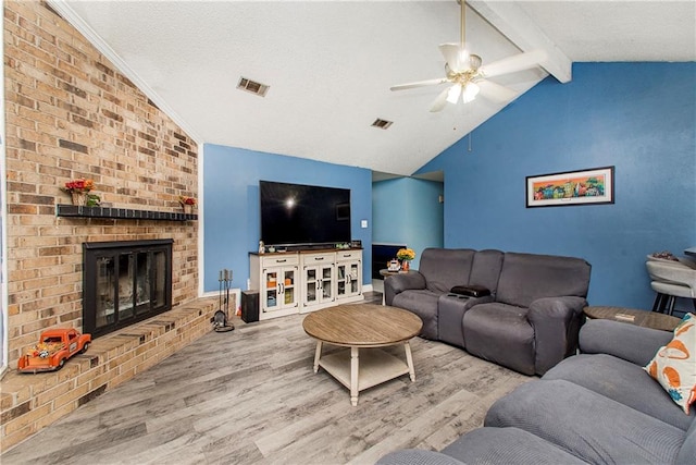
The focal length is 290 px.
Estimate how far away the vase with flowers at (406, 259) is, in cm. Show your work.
Edge pixels: (406, 247), (406, 271)
True size ≈ 34.7 cm
Size in the image = 271 − 247 = 24 px
Distance = focal length × true size ÷ size in the image = 290 × 34.7 ÷ 24 = 419.3 cm
